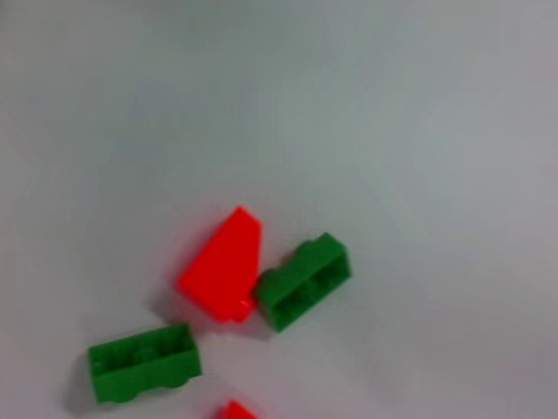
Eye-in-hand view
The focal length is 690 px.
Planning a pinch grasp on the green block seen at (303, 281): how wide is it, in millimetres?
17 millimetres, roughly.

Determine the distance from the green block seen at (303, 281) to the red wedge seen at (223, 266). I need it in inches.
Just about 1.0 inches.

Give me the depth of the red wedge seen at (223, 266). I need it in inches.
The camera is 8.2 inches from the red wedge seen at (223, 266).

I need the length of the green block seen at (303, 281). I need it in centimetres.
Somewhere around 3.2 centimetres.

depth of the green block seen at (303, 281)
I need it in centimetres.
Its depth is about 20.9 centimetres.

